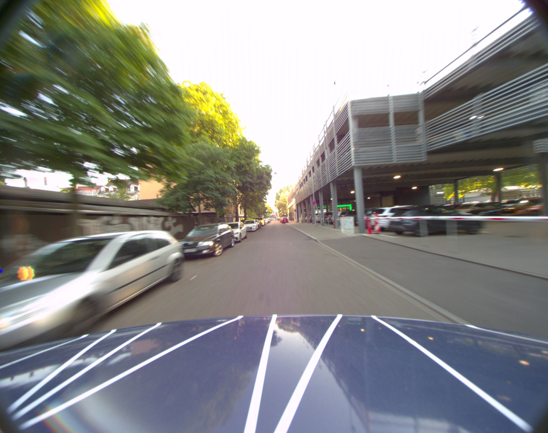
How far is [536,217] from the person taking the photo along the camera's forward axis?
12.7 meters

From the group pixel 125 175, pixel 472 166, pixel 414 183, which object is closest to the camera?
pixel 125 175

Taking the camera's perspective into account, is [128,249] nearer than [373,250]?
Yes

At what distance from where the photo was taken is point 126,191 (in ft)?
26.0

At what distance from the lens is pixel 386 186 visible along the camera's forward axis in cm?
2776

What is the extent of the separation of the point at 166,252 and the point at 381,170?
1840 centimetres

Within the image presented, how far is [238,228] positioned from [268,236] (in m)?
4.02

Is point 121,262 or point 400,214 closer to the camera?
point 121,262

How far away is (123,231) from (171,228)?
4046 mm

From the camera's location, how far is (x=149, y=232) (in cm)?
1068

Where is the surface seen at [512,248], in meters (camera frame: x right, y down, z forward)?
(7.71, 0.97, 6.24)

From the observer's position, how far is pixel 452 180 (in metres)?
27.7

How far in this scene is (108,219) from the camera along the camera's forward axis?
8388 mm

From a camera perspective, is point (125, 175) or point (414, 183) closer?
point (125, 175)

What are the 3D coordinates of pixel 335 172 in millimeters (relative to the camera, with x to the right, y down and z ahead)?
(5071, -3880, 16167)

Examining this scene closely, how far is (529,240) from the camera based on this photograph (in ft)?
25.7

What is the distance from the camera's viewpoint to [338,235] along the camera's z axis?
518 inches

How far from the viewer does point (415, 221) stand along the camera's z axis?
7426 millimetres

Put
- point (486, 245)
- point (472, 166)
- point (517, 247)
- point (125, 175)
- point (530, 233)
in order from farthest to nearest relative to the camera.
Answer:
point (472, 166)
point (530, 233)
point (486, 245)
point (517, 247)
point (125, 175)

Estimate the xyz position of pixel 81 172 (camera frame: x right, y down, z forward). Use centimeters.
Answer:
(-596, -142, 594)

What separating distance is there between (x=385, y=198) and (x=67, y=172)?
40.8 metres

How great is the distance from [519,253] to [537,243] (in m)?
2.77

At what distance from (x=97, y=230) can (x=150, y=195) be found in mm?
28103
